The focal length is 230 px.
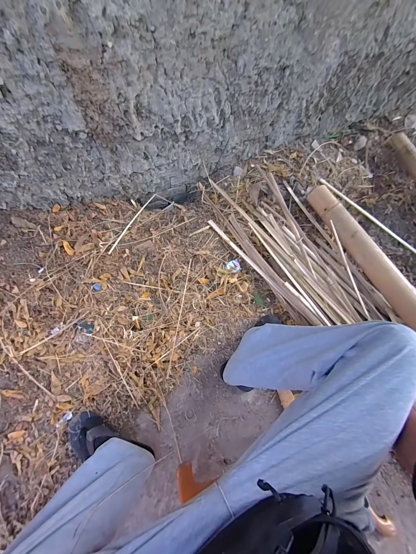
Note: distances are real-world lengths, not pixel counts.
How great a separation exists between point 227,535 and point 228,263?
69.9 cm

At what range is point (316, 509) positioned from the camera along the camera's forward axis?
252 millimetres

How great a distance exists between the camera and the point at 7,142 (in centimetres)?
61.5

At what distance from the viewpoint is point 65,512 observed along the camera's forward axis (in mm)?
451

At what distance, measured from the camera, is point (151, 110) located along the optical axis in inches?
26.85

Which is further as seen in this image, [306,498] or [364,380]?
[364,380]

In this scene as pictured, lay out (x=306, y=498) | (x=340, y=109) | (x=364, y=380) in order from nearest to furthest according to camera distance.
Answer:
1. (x=306, y=498)
2. (x=364, y=380)
3. (x=340, y=109)

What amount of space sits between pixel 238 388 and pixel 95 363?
46.0 cm

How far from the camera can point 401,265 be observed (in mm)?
935

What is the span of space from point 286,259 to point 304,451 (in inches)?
23.19

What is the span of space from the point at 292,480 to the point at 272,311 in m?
0.51

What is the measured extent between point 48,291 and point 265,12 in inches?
39.10

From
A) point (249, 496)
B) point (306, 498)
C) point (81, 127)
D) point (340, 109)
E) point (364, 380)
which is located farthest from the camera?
point (340, 109)

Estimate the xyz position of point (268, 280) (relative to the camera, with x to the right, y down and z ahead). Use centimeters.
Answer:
(21.7, 1.5, 83.1)

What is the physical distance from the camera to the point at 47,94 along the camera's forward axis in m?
0.56

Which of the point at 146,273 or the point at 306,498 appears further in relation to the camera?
the point at 146,273

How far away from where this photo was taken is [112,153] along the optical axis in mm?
746

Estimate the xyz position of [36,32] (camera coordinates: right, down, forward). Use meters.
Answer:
(-0.349, -0.498, 0.466)

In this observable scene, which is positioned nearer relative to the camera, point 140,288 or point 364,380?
point 364,380

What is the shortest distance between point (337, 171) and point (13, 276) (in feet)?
4.23

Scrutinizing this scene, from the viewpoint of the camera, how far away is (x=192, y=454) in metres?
0.67

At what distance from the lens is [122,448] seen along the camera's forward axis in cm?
60.2

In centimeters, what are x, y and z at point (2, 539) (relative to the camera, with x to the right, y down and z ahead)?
(-51.9, 66.4, 57.7)
